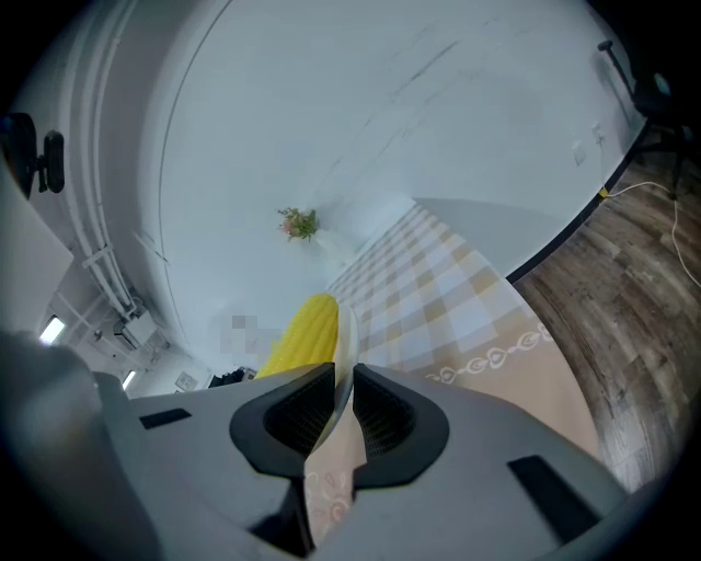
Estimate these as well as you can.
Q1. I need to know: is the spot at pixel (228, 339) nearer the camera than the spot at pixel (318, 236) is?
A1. nope

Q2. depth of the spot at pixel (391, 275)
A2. 14.4 inches

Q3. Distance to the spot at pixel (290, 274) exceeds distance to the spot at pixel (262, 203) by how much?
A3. 9.1 inches

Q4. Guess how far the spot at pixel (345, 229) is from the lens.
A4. 28.3 inches

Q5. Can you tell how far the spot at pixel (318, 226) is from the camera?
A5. 27.5 inches

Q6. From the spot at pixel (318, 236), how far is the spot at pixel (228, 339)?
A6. 46.2 inches

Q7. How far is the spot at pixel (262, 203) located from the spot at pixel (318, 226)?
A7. 11.7 inches

